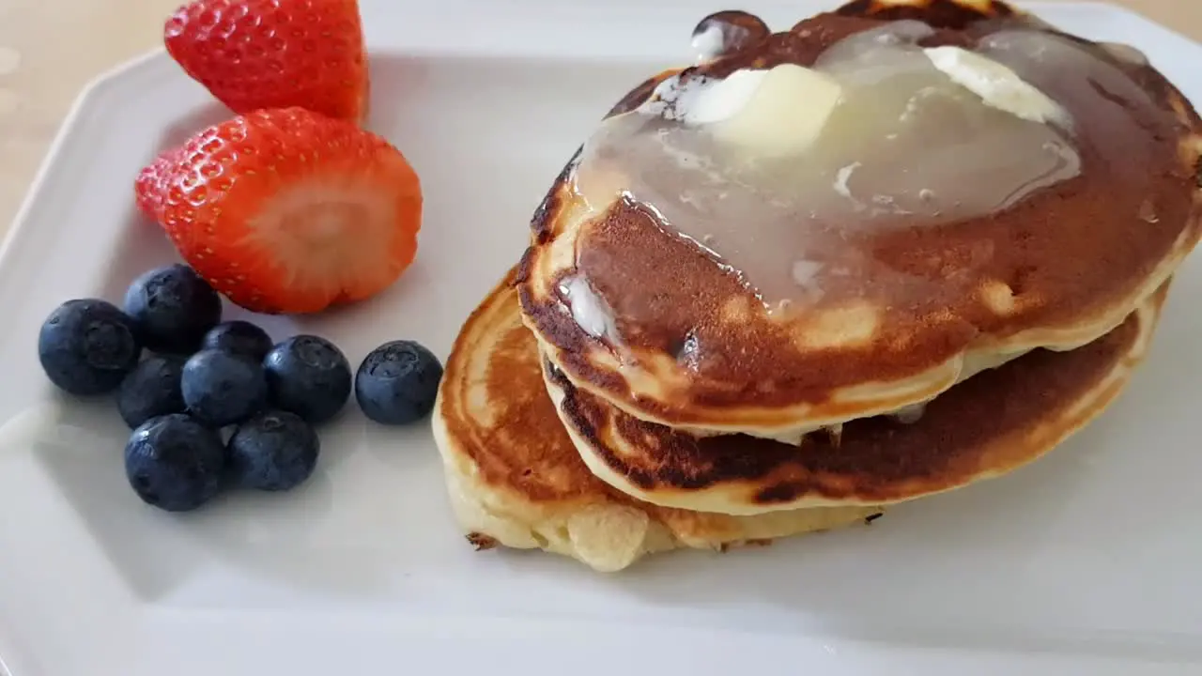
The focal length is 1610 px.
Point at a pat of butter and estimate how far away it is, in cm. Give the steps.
Location: (767, 108)
Endpoints: (684, 116), (839, 99)
Size in the image = √((839 − 684)² + (116 − 99)²) = 156 px
Physical size ≈ 2.2 cm
Depth = focal length × physical size ÷ size in the image = 1610 × 2.2 ÷ 156 = 22.7 cm
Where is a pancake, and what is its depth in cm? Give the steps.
Location: (867, 448)
Endpoints: (593, 471), (1121, 390)
Size in the image = √((1121 − 593)² + (471 − 390)²) = 534 px
Physical size ≈ 7.1 cm
Depth = focal length × physical size ÷ size in the image = 1610 × 7.1 ÷ 534 = 21.4 cm
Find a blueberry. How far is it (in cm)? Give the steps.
Location: (88, 346)
Endpoints: (38, 346), (141, 347)
Size in the image = √((141 − 38)² + (347 − 346)²) = 103 px
Physical size ≈ 1.5 cm
Depth = focal length × physical size ÷ size in the image = 1610 × 1.5 ÷ 103 = 23.4 cm
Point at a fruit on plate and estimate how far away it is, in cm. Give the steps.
Location: (287, 209)
Endpoints: (136, 191), (420, 226)
Size in the image = √((420 − 136)² + (226 − 191)²) = 286 px
Physical size ≈ 4.4 cm
Depth = focal length × physical size ÷ size in the image = 1610 × 4.4 ÷ 286 = 24.8 cm
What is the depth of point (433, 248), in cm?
26.6
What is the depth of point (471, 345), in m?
0.240
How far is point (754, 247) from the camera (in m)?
0.215
